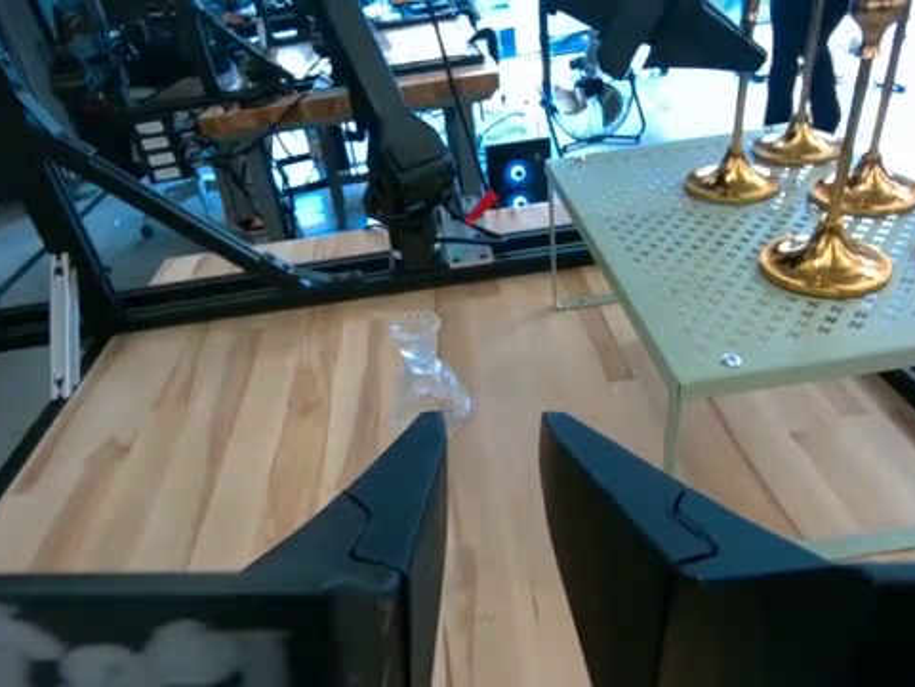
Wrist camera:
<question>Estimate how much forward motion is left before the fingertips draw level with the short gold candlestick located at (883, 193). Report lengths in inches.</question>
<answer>12.1 inches</answer>
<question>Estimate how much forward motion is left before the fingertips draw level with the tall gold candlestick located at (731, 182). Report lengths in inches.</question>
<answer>14.5 inches</answer>
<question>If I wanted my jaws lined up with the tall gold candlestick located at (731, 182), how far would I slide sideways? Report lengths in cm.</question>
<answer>Right by 19.7 centimetres</answer>
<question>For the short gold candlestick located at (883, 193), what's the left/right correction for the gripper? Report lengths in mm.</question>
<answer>Right by 270 millimetres</answer>
